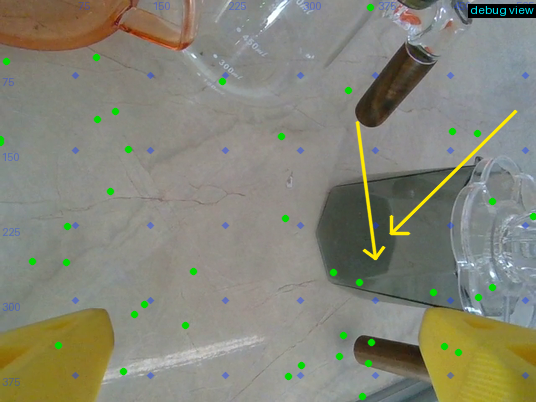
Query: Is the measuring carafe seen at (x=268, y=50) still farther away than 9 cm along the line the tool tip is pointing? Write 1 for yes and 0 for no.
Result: 1
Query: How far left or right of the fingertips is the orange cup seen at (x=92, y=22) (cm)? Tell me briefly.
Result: Looks like 8.6 cm to the left.
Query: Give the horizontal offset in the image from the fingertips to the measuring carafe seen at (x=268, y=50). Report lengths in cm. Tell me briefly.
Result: 0.3 cm to the right, approximately.
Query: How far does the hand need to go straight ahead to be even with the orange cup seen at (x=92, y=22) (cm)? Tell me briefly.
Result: Around 11.7 cm to go.
